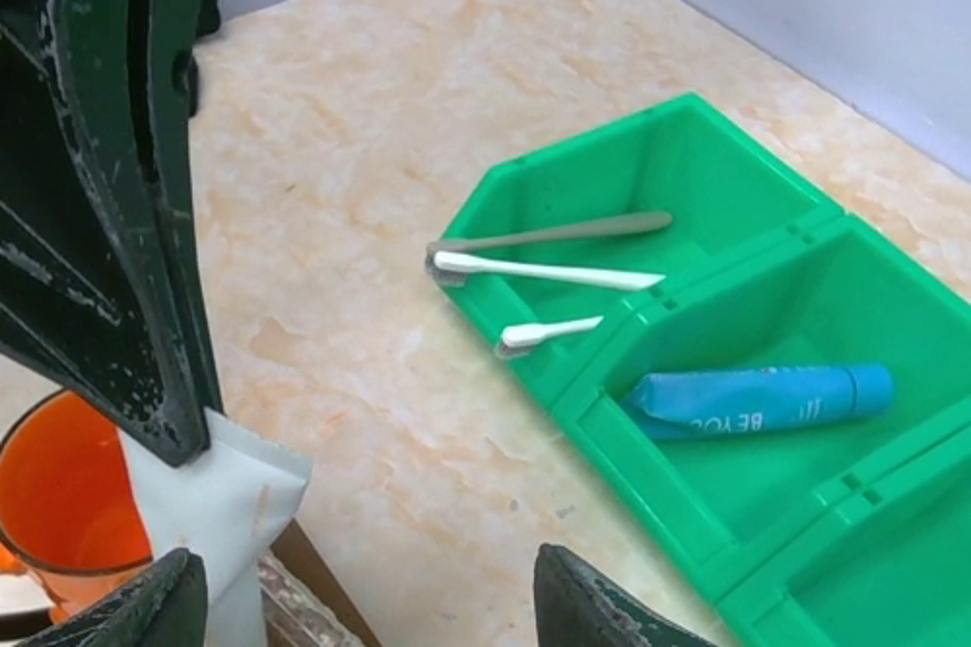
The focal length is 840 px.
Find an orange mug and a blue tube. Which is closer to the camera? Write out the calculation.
Orange mug: pixel (68, 543), depth: about 33.8 cm
Blue tube: pixel (703, 405), depth: about 41.7 cm
Depths: 33.8 < 41.7
Answer: orange mug
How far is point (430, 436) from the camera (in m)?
0.445
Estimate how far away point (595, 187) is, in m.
0.489
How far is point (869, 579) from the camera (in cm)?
39.3
